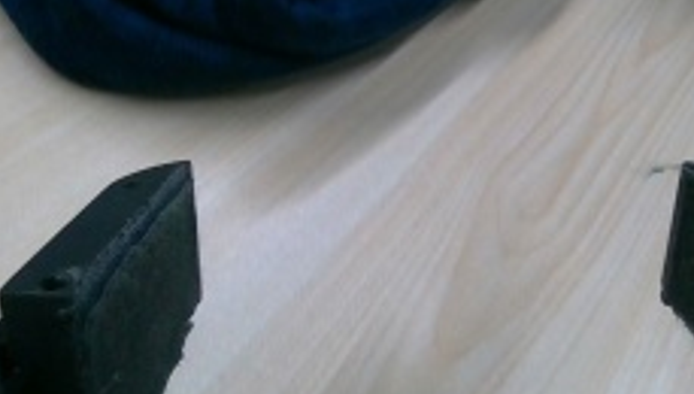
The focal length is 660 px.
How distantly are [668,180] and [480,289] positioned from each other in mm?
81

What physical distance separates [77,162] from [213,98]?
4.3cm

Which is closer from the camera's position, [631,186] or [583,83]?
[631,186]

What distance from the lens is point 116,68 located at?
0.178m

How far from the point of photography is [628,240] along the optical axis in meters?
0.185

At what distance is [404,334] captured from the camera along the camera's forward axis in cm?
15.7

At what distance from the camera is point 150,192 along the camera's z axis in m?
0.086

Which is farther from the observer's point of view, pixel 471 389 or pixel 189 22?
pixel 189 22

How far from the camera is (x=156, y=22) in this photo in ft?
0.568

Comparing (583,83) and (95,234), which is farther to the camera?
(583,83)

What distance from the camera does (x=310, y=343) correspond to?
15.2 centimetres

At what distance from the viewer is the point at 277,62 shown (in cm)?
18.3

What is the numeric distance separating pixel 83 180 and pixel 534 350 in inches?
4.74

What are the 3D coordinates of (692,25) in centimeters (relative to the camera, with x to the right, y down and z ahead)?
(14.3, -7.1, 26.2)

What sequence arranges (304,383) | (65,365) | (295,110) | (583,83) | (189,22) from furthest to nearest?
(583,83) → (295,110) → (189,22) → (304,383) → (65,365)

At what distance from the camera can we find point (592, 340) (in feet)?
0.536

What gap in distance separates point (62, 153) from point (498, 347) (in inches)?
4.80

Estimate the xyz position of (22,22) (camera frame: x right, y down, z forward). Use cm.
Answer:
(-9.4, -5.0, 19.1)

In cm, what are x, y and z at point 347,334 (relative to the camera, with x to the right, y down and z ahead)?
(0.0, 3.2, 15.5)

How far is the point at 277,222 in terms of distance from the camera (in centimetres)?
17.2

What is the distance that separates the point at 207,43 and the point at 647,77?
15.9 cm

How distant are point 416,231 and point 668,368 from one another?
71mm

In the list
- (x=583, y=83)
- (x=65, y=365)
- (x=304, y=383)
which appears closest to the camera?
(x=65, y=365)
